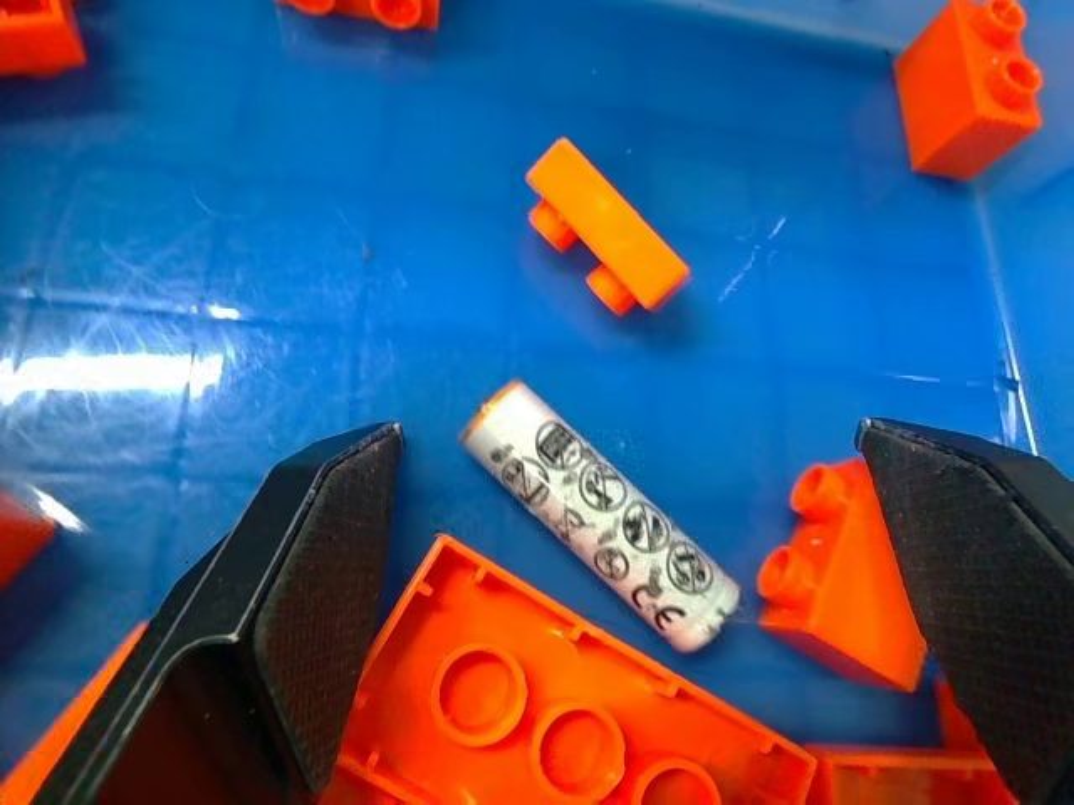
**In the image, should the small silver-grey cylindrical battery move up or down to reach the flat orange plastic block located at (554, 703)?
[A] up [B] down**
B

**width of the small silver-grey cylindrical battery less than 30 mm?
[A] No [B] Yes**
B

